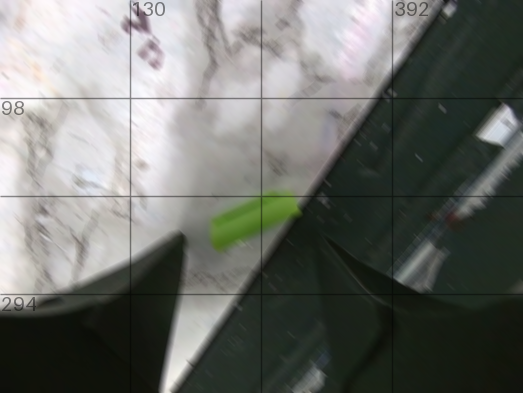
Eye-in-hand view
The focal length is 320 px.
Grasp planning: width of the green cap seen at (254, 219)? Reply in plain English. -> Measured across, the green cap seen at (254, 219) comes to 0.6 inches.
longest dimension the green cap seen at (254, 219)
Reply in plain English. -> Physically, the green cap seen at (254, 219) is about 1.7 inches in length.
